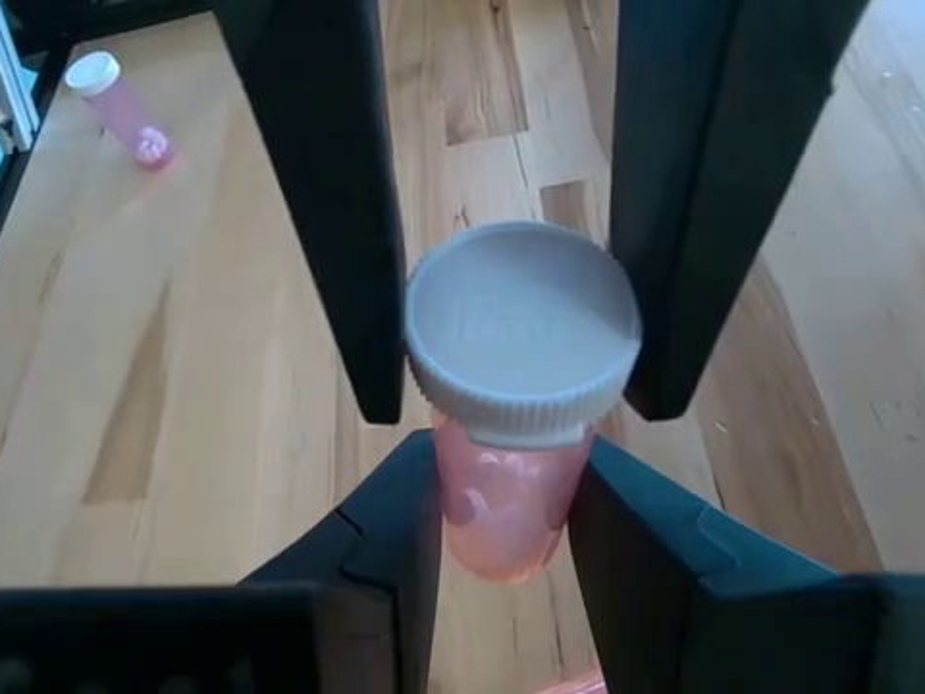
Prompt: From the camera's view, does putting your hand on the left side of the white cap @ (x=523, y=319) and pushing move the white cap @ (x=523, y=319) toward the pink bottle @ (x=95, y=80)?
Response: No.

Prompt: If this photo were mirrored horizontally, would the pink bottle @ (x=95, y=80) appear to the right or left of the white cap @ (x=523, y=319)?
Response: Right.

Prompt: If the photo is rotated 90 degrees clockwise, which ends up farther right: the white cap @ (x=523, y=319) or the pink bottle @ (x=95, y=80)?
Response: The pink bottle.

